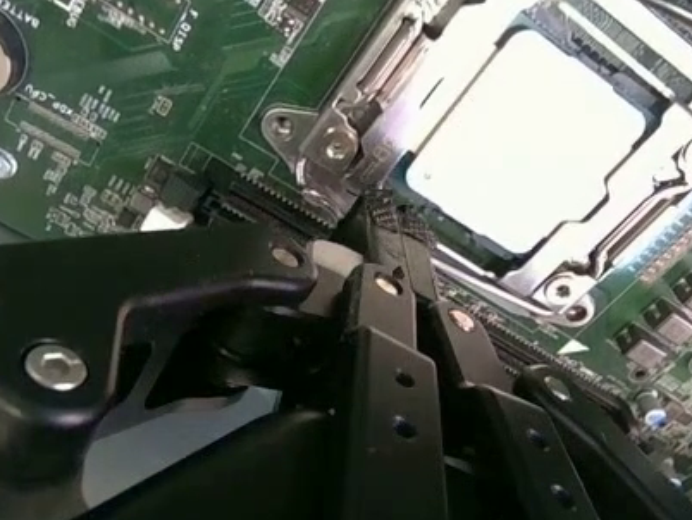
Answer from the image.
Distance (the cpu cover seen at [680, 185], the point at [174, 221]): 118 mm.
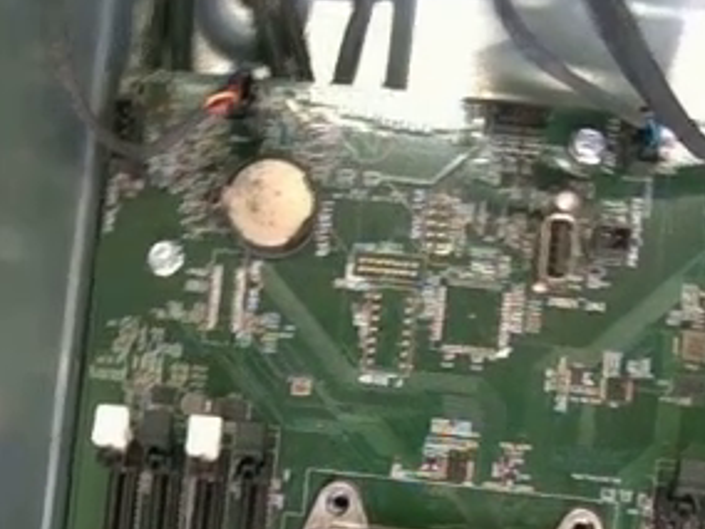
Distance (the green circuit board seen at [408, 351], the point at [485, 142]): 51 mm.
